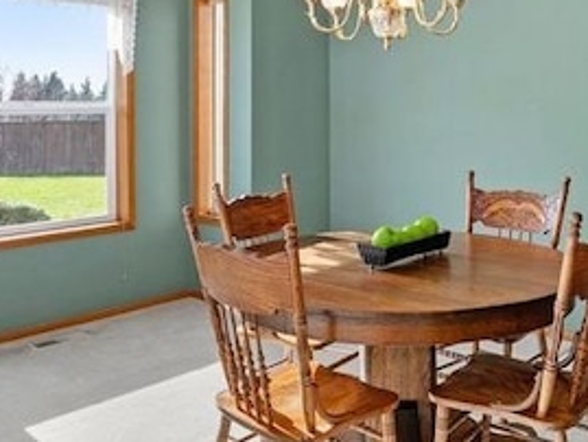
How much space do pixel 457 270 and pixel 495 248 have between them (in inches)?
17.8

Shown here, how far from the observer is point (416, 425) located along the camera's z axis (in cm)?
250

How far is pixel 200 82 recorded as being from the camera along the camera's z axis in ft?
16.9

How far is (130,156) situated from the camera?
4893mm

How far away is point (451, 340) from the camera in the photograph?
6.59 feet

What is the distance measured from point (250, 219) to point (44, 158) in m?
2.10

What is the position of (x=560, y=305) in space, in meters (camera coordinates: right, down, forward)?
(0.70, 0.22, 1.93)

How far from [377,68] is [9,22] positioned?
2.39 meters

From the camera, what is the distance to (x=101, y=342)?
433 centimetres

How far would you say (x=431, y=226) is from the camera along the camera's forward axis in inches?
106

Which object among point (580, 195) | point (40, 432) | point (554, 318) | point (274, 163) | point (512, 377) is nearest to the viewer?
point (554, 318)

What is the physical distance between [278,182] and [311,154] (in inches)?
13.8

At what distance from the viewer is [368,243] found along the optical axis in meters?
2.63

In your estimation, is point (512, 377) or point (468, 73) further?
point (468, 73)

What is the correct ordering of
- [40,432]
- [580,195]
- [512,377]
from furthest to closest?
1. [580,195]
2. [40,432]
3. [512,377]

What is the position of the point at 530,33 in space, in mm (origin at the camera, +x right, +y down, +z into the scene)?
(1409, -1116, 4254)

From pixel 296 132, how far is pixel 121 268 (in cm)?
150

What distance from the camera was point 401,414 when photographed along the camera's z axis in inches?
98.5

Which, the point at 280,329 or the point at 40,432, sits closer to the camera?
the point at 280,329

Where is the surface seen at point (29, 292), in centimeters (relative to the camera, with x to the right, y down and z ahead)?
(-158, 41, 450)

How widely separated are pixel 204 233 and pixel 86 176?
2.95 ft

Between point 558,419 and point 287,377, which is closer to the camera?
point 558,419

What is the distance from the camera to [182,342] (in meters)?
4.28
